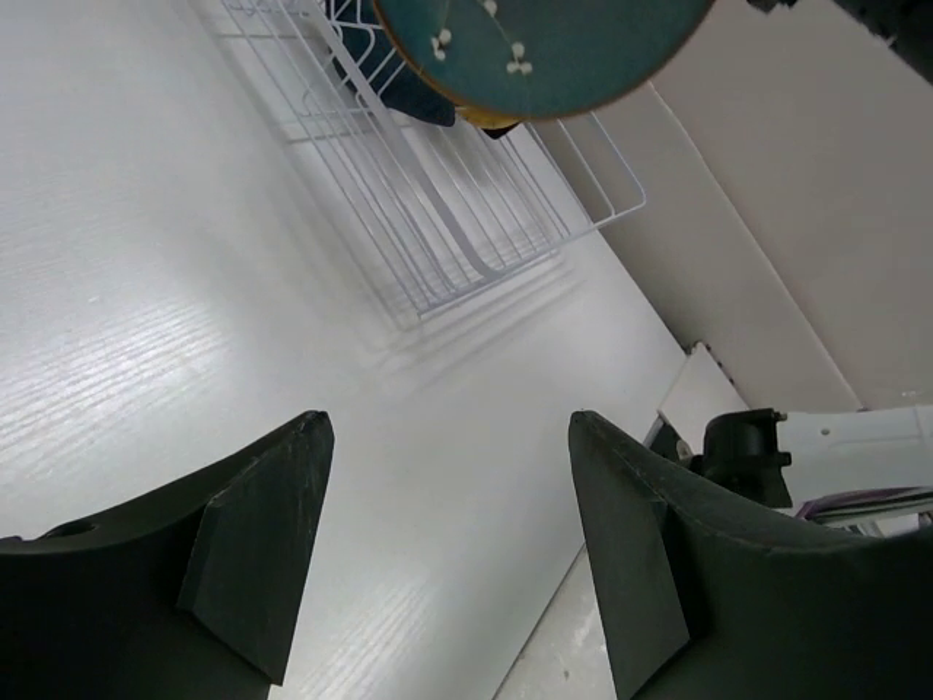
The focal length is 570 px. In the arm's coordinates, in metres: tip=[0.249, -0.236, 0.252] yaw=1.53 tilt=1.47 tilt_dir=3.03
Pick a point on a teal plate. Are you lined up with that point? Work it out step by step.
Teal plate: at (540, 51)
Going straight down, the gripper lands at: (205, 576)
Error right in the picture ≈ 0.067 m
Error up in the picture ≈ 0.261 m
Picture right, in the arm's axes = (cos(yaw), sin(yaw)) = (cos(1.53), sin(1.53)) = (0.041, 0.999)
Picture up, in the arm's axes = (-sin(yaw), cos(yaw)) = (-0.999, 0.041)
Move = error right · picture right + error up · picture up = 0.067 · (0.041, 0.999) + 0.261 · (-0.999, 0.041) = (-0.258, 0.078) m
Target = tip + move = (0.249, -0.236) + (-0.258, 0.078) = (-0.009, -0.158) m
Distance to move = √((-0.258)² + 0.078²) = 0.270 m
Lined up (within 0.02 m)? 0.270 ≥ 0.02, so no
